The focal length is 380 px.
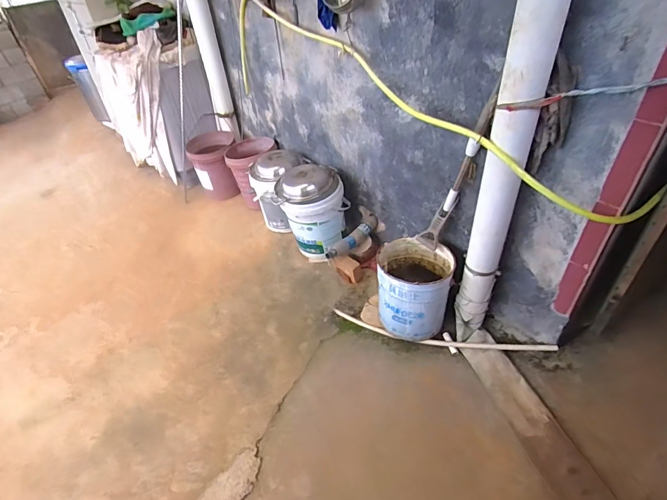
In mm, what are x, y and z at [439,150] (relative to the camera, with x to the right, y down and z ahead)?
(388, -368, 1402)

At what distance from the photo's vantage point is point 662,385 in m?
1.50

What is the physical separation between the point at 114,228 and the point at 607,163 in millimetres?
2645

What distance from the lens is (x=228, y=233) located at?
2.24m

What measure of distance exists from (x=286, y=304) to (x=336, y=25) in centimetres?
120.9

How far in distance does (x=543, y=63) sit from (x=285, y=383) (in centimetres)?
136.3

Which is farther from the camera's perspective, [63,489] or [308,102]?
[308,102]

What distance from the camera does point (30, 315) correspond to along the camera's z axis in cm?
200.0

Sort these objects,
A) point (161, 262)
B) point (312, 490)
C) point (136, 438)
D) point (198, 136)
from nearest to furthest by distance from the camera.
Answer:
1. point (312, 490)
2. point (136, 438)
3. point (161, 262)
4. point (198, 136)

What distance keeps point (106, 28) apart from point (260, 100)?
3.613 ft

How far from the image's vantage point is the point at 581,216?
113.5 cm

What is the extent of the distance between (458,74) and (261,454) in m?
1.44

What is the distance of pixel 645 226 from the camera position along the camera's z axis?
120.7 cm

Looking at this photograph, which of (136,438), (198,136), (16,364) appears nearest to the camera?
(136,438)

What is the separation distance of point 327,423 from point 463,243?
87.5 centimetres

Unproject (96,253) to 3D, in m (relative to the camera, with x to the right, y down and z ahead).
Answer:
(-1.486, 0.019, 2.344)

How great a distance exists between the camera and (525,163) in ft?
3.64

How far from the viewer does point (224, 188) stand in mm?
2400

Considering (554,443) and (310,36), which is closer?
(554,443)

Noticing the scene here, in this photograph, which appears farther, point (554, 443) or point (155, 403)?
point (155, 403)

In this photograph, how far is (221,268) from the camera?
2051 millimetres

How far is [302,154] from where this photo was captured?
6.985ft

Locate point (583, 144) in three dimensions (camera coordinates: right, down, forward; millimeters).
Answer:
(677, -287, 1042)
